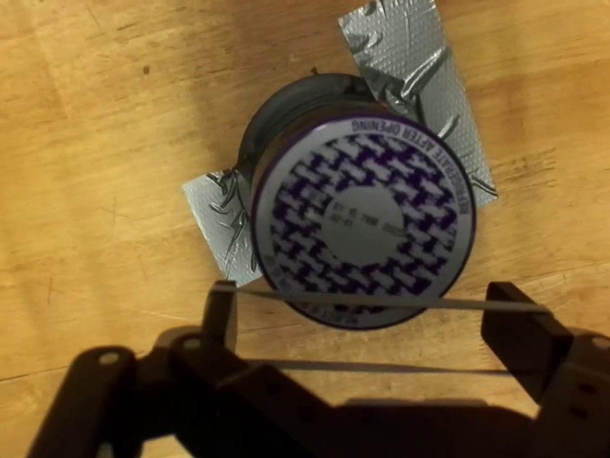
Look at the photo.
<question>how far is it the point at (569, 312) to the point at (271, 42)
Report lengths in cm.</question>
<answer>23.0 cm.</answer>
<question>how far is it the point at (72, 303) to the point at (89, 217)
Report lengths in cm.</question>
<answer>5.8 cm.</answer>
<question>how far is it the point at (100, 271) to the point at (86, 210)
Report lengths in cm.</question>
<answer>3.8 cm.</answer>
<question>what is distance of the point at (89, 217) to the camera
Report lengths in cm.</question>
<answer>26.9 cm.</answer>
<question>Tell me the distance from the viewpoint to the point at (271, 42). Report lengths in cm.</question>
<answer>24.7 cm.</answer>
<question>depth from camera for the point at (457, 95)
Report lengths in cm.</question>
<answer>25.5 cm.</answer>
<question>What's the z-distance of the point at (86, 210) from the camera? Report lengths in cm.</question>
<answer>26.8 cm.</answer>
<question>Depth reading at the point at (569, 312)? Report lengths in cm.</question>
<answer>28.5 cm.</answer>
